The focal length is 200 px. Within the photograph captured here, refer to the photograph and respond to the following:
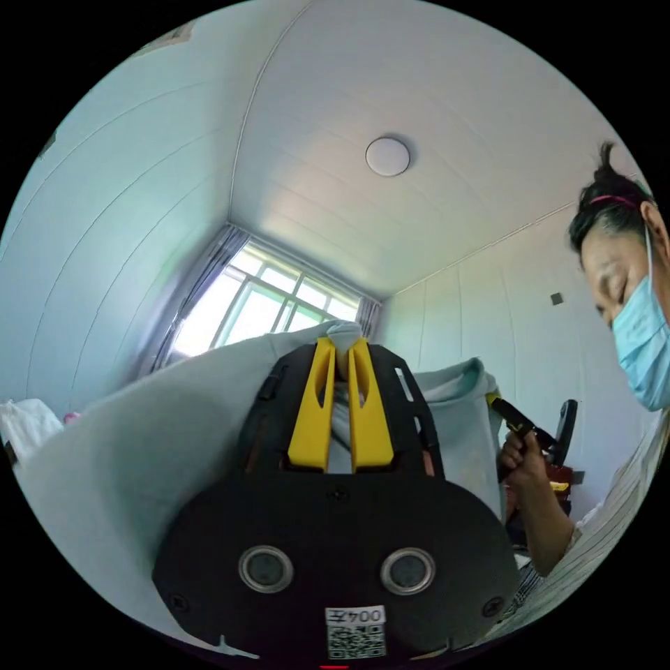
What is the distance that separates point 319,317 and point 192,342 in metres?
1.867

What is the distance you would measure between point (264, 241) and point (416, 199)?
217.2 cm

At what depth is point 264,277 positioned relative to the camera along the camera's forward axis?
271.2 cm

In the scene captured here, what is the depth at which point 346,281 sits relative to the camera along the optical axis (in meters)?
3.099

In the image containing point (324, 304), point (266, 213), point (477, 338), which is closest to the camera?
point (477, 338)

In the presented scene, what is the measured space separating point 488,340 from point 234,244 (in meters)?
3.279

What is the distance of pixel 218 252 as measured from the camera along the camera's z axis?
7.436 ft

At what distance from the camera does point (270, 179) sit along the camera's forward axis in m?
1.734

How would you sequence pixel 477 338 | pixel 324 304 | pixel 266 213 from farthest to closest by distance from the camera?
pixel 324 304 > pixel 266 213 > pixel 477 338

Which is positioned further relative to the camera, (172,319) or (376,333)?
(376,333)

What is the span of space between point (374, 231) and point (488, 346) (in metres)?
1.780

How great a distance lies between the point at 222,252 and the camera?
7.533 feet

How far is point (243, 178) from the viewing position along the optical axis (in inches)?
67.58

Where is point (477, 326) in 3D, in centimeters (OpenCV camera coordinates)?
(129.6, -14.5, 157.5)

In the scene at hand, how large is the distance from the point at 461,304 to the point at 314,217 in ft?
6.611

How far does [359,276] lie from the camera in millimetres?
2934

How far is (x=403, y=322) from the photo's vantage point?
260.6cm

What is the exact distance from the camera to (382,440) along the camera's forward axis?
0.065m

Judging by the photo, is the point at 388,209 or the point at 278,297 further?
the point at 278,297

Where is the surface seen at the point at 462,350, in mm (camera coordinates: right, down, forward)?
(1155, 78, 1628)

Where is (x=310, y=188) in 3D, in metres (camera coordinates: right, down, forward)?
(-0.322, -1.729, 1.792)

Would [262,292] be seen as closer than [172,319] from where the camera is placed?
No

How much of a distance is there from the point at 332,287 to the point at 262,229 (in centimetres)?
141.7
